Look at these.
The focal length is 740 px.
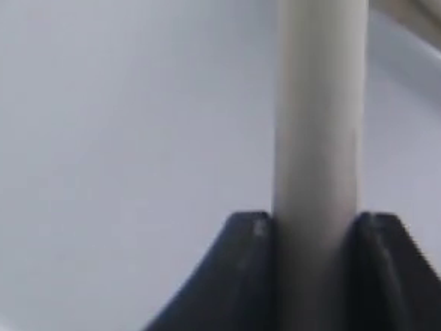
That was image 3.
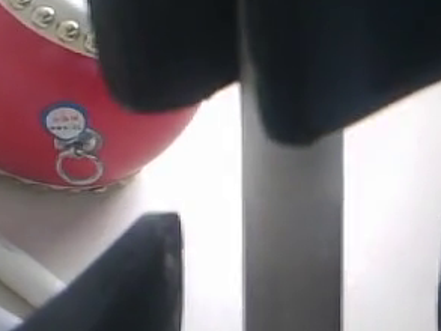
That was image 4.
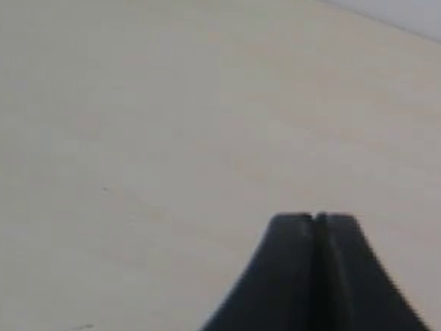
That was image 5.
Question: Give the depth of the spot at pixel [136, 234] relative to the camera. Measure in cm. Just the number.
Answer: 39.7

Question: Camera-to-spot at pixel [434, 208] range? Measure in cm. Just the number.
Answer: 46.5

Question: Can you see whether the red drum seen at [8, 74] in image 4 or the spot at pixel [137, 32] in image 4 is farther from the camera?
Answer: red drum seen at [8, 74] in image 4

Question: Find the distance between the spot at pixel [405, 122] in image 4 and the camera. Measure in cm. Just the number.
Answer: 59.1

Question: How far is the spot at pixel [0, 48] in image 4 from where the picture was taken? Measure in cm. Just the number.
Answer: 32.2

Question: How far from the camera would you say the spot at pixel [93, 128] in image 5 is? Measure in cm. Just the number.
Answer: 45.5

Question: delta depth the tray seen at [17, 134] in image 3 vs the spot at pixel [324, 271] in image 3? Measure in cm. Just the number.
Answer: 17.9

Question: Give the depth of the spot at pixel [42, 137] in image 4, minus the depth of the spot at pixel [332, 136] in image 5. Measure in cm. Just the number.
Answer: -16.6

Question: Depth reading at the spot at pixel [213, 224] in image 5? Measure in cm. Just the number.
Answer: 41.3

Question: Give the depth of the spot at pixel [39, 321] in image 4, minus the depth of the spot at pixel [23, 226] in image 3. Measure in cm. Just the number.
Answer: -19.2

